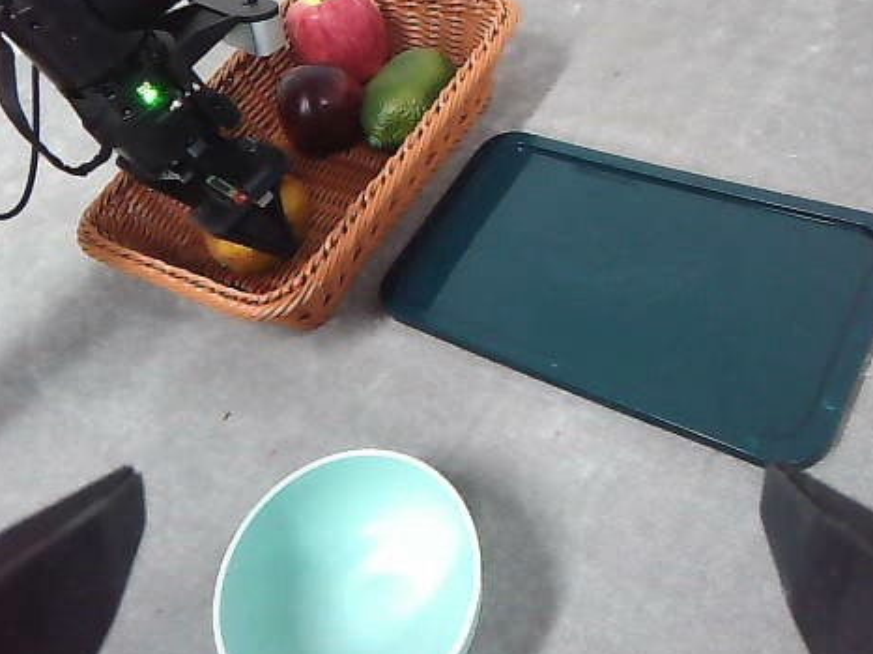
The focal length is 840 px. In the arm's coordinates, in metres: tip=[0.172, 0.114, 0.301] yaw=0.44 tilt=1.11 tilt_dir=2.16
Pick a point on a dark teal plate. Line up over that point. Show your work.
Dark teal plate: at (644, 294)
Where the gripper would land: below the image
Offset right in the image ≈ 0.033 m
Offset up in the image ≈ 0.250 m
Image right, in the arm's axes = (cos(yaw), sin(yaw)) = (cos(0.44), sin(0.44)) = (0.905, 0.426)
Image up, in the arm's axes = (-sin(yaw), cos(yaw)) = (-0.426, 0.905)
Move = offset right * image right + offset up * image up = 0.033 * (0.905, 0.426) + 0.250 * (-0.426, 0.905) = (-0.077, 0.240) m
Goal = tip + move = (0.172, 0.114) + (-0.077, 0.240) = (0.095, 0.354) m
Length of the move = sqrt((-0.077)^2 + 0.240^2) = 0.252 m
Lined up to begin with (within 0.02 m)? 0.252 >= 0.02, so no
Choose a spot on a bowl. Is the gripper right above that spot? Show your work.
Bowl: at (348, 589)
Where the gripper would land: below the image
Offset right in the image ≈ -0.131 m
Offset up in the image ≈ 0.100 m
Image right, in the arm's axes = (cos(yaw), sin(yaw)) = (cos(0.44), sin(0.44)) = (0.905, 0.426)
Image up, in the arm's axes = (-sin(yaw), cos(yaw)) = (-0.426, 0.905)
Move = offset right * image right + offset up * image up = -0.131 * (0.905, 0.426) + 0.100 * (-0.426, 0.905) = (-0.161, 0.035) m
Goal = tip + move = (0.172, 0.114) + (-0.161, 0.035) = (0.011, 0.149) m
Length of the move = sqrt((-0.161)^2 + 0.035^2) = 0.165 m
Lined up (within 0.02 m)? 0.165 >= 0.02, so no
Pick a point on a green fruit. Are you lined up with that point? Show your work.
Green fruit: at (404, 92)
Where the gripper would land: below the image
Offset right in the image ≈ -0.092 m
Offset up in the image ≈ 0.394 m
Image right, in the arm's axes = (cos(yaw), sin(yaw)) = (cos(0.44), sin(0.44)) = (0.905, 0.426)
Image up, in the arm's axes = (-sin(yaw), cos(yaw)) = (-0.426, 0.905)
Move = offset right * image right + offset up * image up = -0.092 * (0.905, 0.426) + 0.394 * (-0.426, 0.905) = (-0.251, 0.317) m
Goal = tip + move = (0.172, 0.114) + (-0.251, 0.317) = (-0.079, 0.431) m
Length of the move = sqrt((-0.251)^2 + 0.317^2) = 0.404 m
Lined up (within 0.02 m)? 0.404 >= 0.02, so no
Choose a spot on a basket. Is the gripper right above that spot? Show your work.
Basket: at (402, 180)
Where the gripper would land: below the image
Offset right in the image ≈ -0.094 m
Offset up in the image ≈ 0.324 m
Image right, in the arm's axes = (cos(yaw), sin(yaw)) = (cos(0.44), sin(0.44)) = (0.905, 0.426)
Image up, in the arm's axes = (-sin(yaw), cos(yaw)) = (-0.426, 0.905)
Move = offset right * image right + offset up * image up = -0.094 * (0.905, 0.426) + 0.324 * (-0.426, 0.905) = (-0.223, 0.253) m
Goal = tip + move = (0.172, 0.114) + (-0.223, 0.253) = (-0.051, 0.367) m
Length of the move = sqrt((-0.223)^2 + 0.253^2) = 0.337 m
Lined up (within 0.02 m)? 0.337 >= 0.02, so no
